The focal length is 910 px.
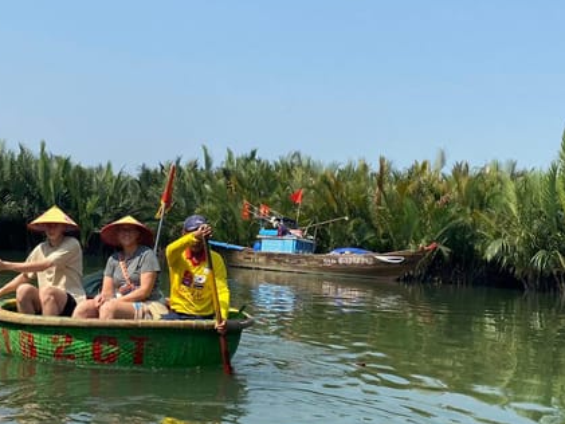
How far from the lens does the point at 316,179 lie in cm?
3262

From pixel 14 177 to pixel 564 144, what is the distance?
869 inches

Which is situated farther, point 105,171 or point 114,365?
point 105,171

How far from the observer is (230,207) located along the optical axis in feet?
114

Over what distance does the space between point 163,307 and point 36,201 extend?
28.8 meters

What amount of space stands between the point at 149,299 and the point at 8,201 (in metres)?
28.6

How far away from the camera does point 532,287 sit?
26.2 meters

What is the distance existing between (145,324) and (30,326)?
1.30 metres

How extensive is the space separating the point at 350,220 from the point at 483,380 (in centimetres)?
2052

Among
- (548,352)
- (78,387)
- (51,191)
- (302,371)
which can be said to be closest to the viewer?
(78,387)

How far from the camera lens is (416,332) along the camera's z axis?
49.1 ft

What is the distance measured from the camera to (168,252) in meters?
9.41

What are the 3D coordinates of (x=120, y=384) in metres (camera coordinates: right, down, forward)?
(-1.53, 1.63, 8.56)

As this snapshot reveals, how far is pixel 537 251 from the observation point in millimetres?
24276

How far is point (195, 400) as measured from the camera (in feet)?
26.5

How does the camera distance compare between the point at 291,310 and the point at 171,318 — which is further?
the point at 291,310

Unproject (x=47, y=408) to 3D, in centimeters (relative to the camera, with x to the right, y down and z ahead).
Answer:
(-194, 163, 747)

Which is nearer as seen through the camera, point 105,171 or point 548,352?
point 548,352

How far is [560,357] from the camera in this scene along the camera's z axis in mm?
12760

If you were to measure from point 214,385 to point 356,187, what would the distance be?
74.0ft

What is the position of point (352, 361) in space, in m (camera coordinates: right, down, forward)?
(0.82, 1.79, 11.17)

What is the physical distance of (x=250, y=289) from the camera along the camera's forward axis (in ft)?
75.3

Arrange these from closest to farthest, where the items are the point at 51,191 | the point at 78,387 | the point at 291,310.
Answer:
1. the point at 78,387
2. the point at 291,310
3. the point at 51,191
